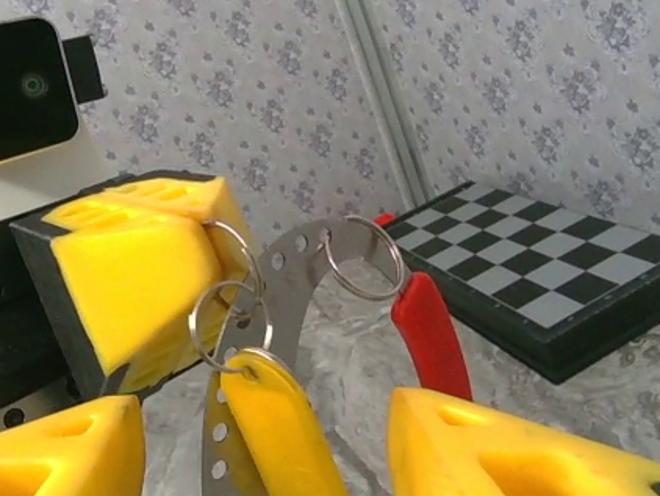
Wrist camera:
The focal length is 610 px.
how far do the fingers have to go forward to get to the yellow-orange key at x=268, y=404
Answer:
0.7 inches from the fingertips.
